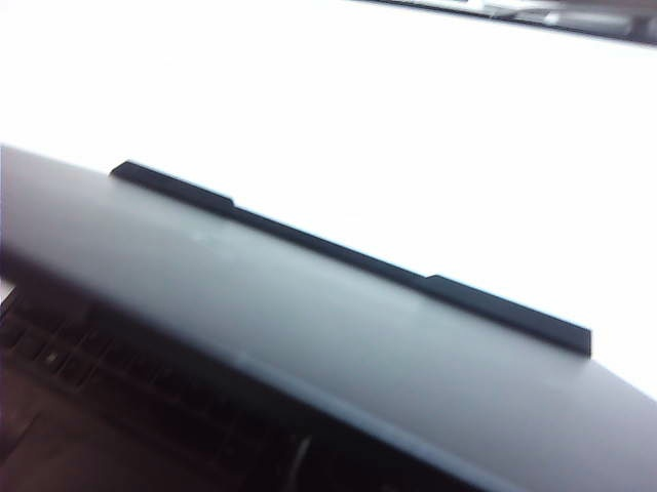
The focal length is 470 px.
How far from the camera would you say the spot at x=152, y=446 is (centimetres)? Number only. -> 26.1
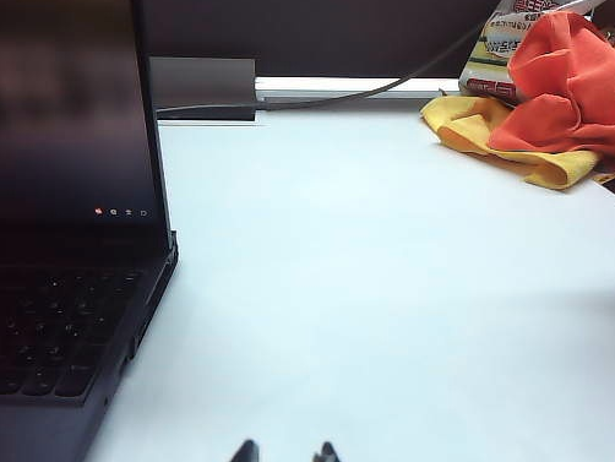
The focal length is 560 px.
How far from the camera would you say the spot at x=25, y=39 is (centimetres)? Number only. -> 32.7
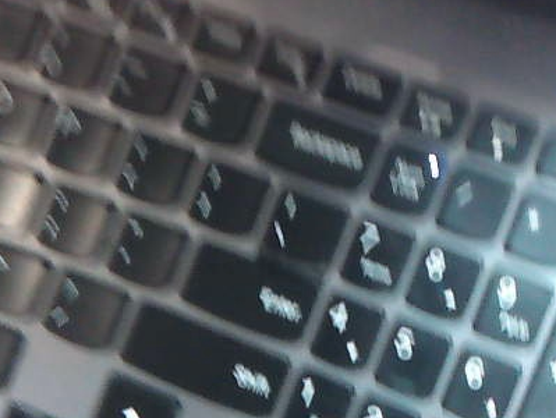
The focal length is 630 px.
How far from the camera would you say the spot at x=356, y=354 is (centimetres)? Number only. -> 14.0
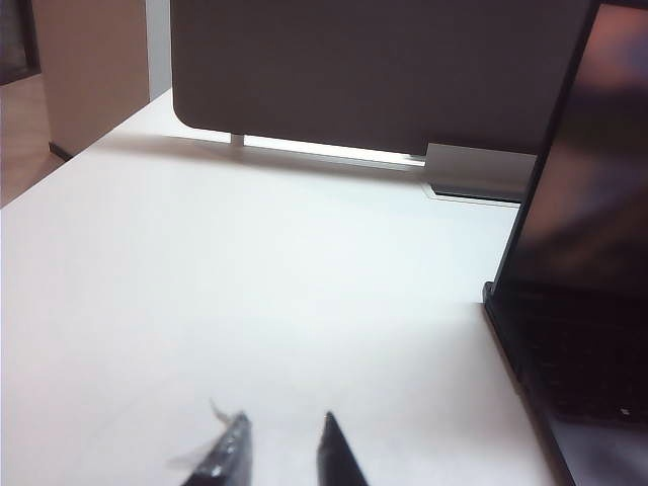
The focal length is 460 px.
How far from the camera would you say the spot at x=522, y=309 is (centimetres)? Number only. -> 40.3
